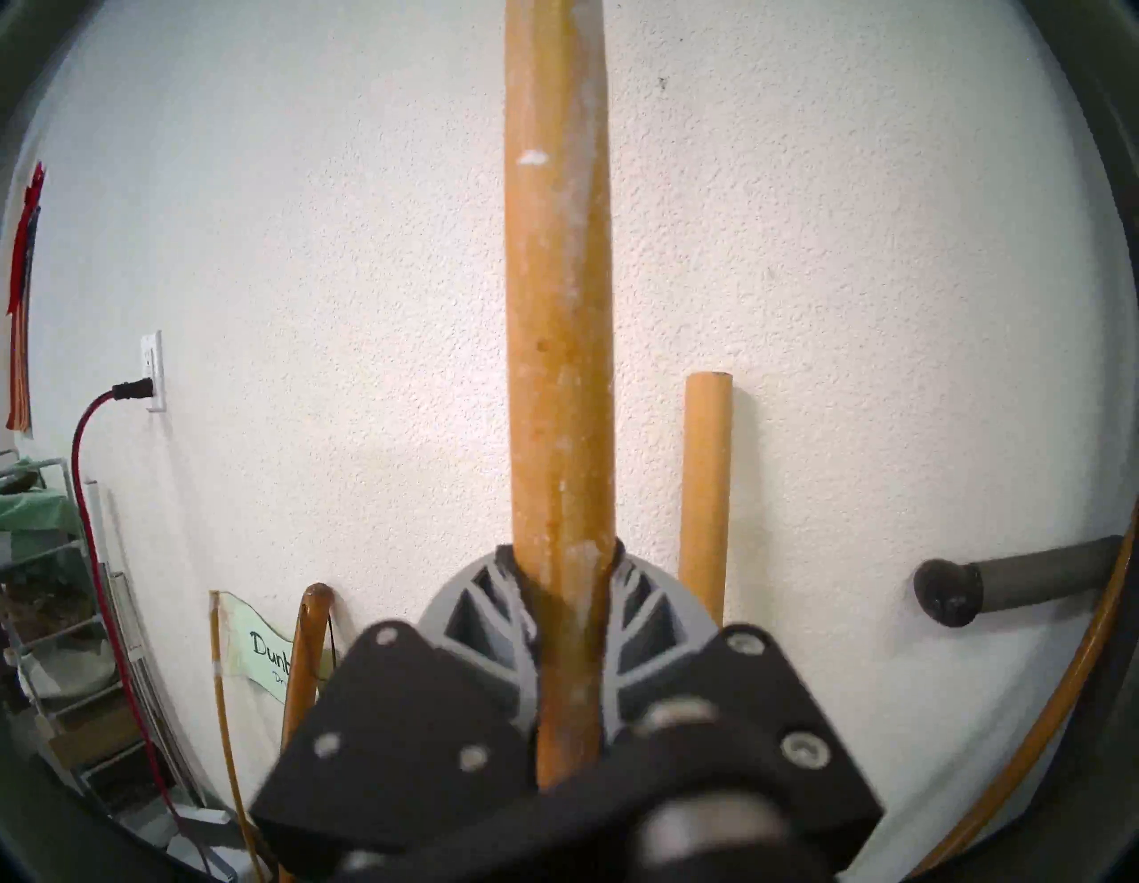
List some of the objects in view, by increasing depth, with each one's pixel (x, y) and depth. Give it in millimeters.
white wall outlet: [152, 363]; 525 mm
green paper flag: [251, 649]; 529 mm

